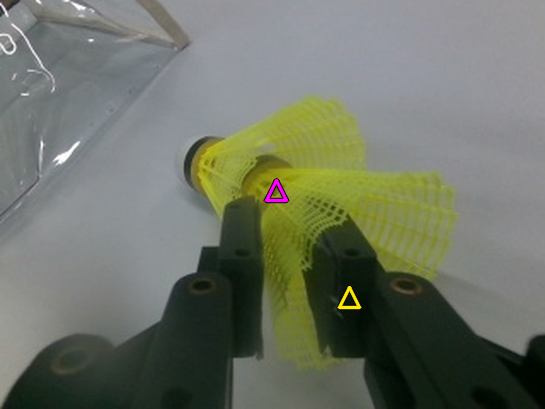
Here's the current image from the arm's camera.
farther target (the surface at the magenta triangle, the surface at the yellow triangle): surface at the magenta triangle
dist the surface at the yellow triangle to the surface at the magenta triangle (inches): 1.7
